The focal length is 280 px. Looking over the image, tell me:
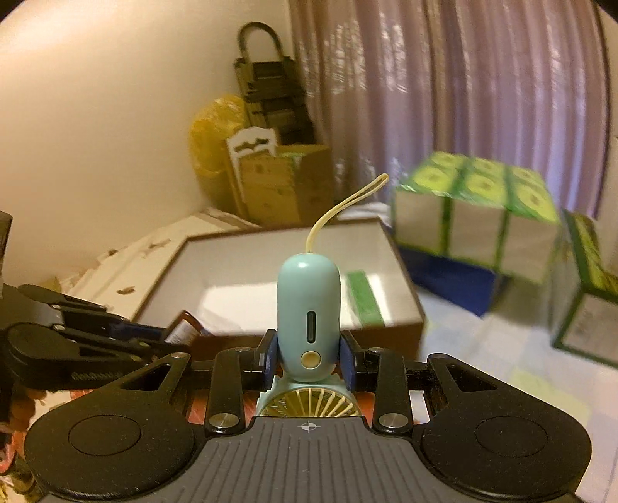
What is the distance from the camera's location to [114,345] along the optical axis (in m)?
0.130

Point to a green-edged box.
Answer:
[587, 310]

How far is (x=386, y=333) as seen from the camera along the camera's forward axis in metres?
0.270

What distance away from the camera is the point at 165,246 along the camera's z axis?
1.389m

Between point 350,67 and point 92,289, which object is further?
point 350,67

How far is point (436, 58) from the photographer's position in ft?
3.362

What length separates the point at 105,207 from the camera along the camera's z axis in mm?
1298

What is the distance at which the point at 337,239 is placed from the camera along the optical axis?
1.596ft

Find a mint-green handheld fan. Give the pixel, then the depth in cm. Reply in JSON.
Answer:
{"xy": [308, 310], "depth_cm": 12.6}

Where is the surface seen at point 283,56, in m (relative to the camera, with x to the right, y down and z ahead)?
(-0.182, -1.503, 1.657)

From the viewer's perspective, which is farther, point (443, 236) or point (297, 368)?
point (443, 236)

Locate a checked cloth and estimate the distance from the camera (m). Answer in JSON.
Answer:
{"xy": [502, 372], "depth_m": 0.306}

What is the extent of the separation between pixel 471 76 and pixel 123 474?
1528mm

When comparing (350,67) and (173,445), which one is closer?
(173,445)

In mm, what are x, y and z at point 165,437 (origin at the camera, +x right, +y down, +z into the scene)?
(-30, 35, 47)

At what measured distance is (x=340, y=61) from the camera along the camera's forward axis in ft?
4.732

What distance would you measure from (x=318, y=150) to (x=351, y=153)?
61.7 cm

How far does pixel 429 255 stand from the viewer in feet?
1.388

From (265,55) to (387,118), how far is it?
0.975m

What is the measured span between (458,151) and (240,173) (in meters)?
1.132
